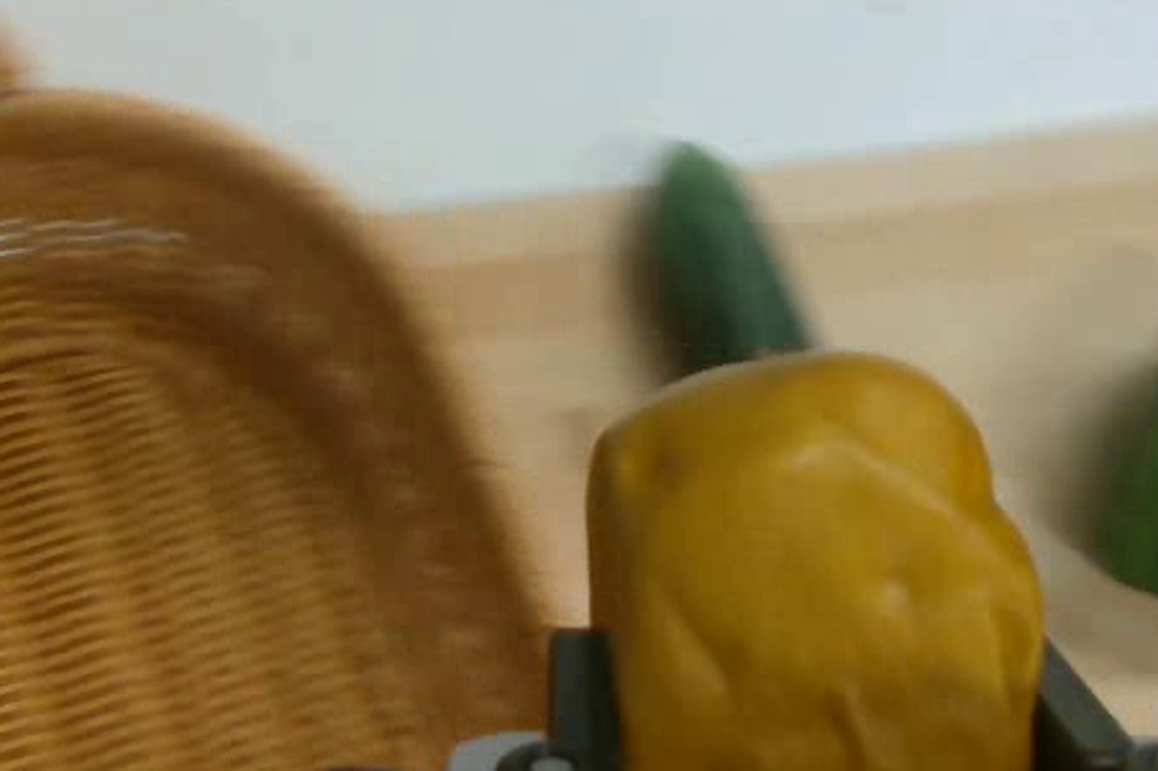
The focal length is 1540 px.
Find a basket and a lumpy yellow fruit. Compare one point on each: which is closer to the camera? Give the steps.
Basket: at (108, 528), depth ≈ 44.5 cm
Lumpy yellow fruit: at (813, 587), depth ≈ 15.1 cm
Comparison: 15.1 < 44.5
Answer: lumpy yellow fruit
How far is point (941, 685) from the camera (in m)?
0.149
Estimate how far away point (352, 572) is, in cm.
43.8
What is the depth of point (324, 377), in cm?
43.9
